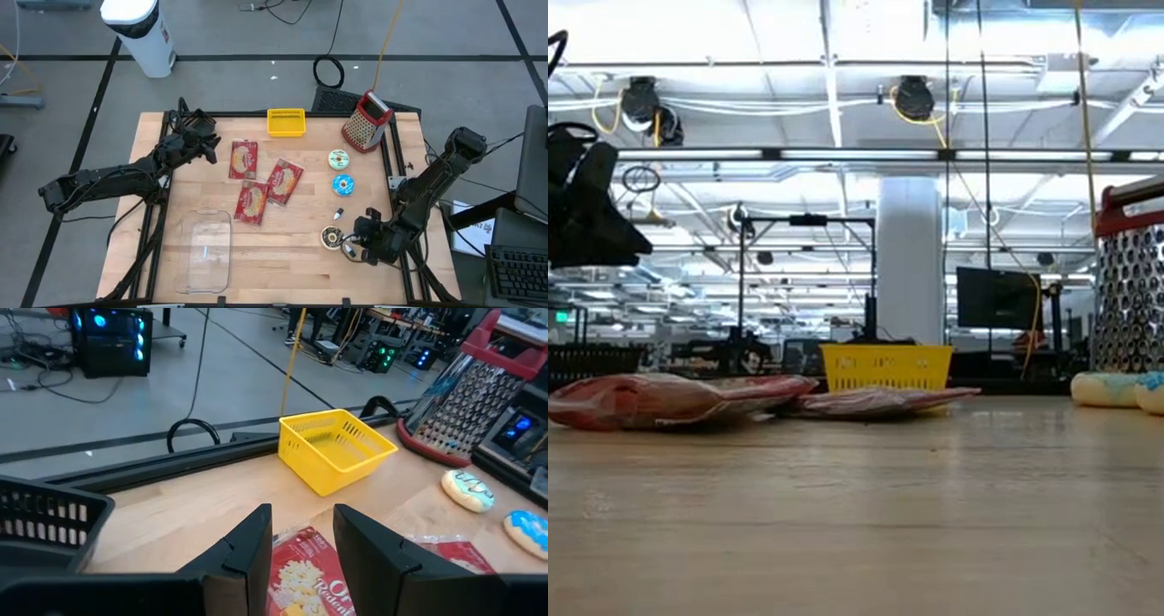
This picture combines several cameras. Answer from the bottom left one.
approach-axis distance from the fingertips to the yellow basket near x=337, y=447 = 33.9 cm.
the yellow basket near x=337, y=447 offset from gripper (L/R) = 8.7 cm to the right.
